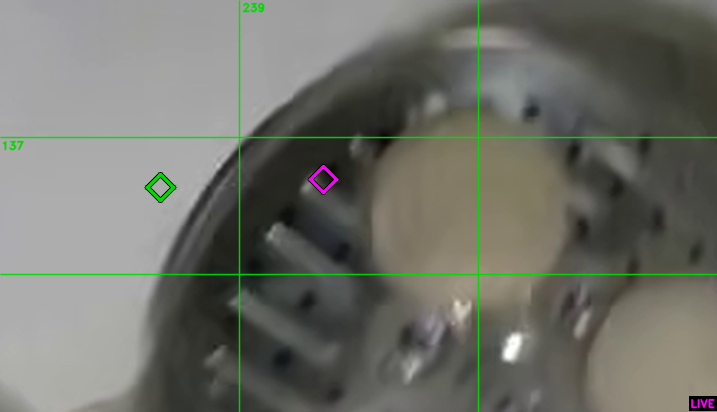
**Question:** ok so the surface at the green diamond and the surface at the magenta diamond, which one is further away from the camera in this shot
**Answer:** surface at the green diamond

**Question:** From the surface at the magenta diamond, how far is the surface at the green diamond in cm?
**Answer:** 16.0

